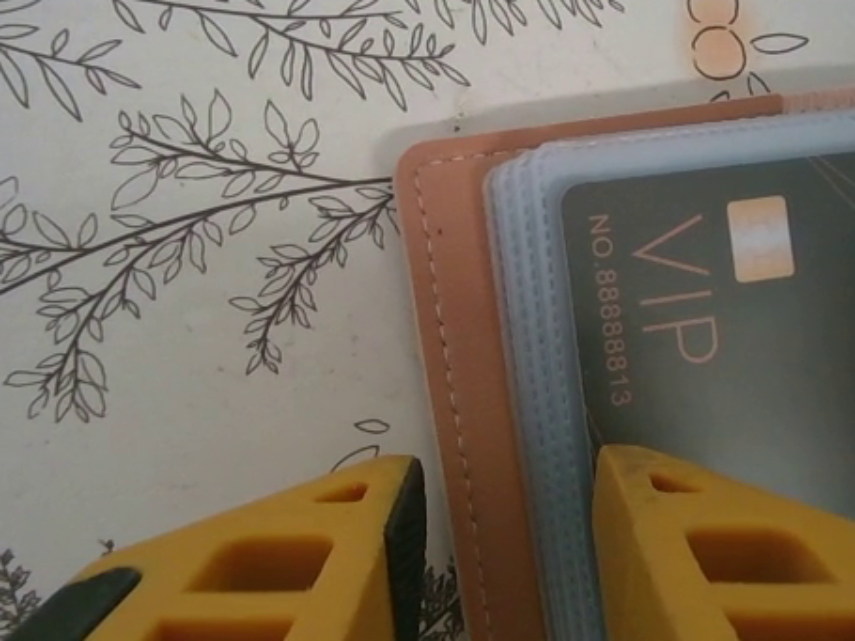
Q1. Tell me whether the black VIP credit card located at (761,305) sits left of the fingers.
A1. no

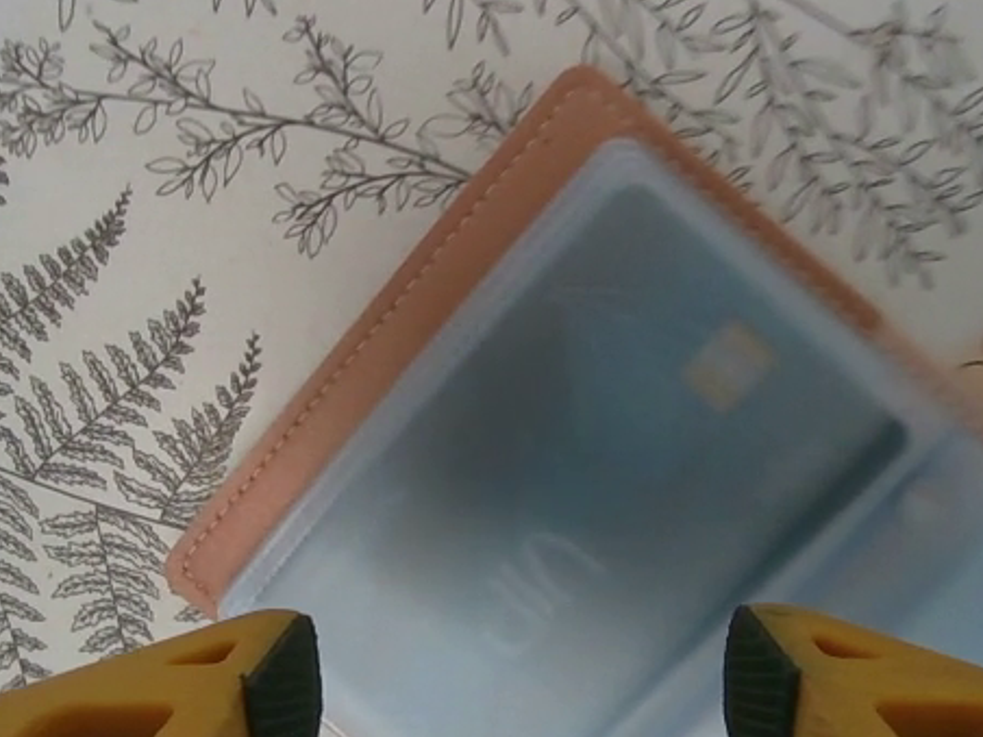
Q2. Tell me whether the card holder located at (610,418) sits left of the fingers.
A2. no

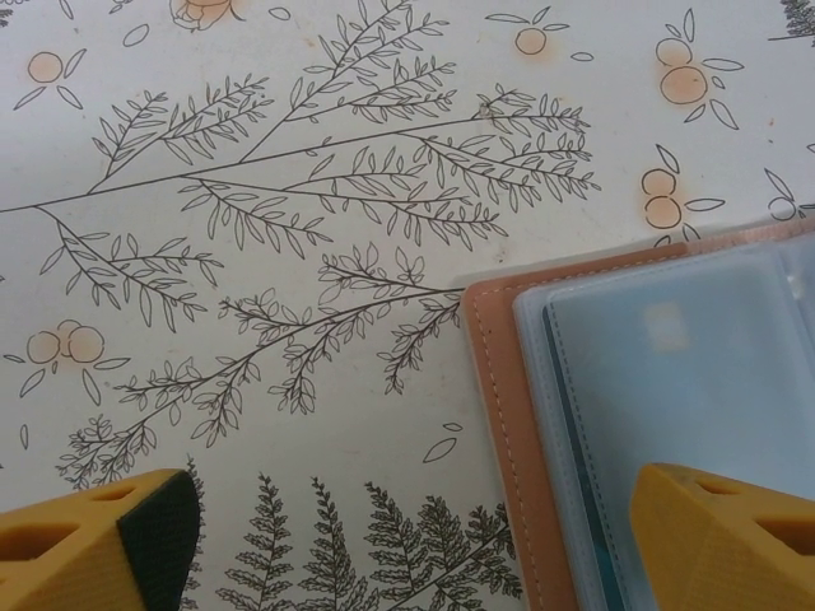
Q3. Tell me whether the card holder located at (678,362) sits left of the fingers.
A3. no

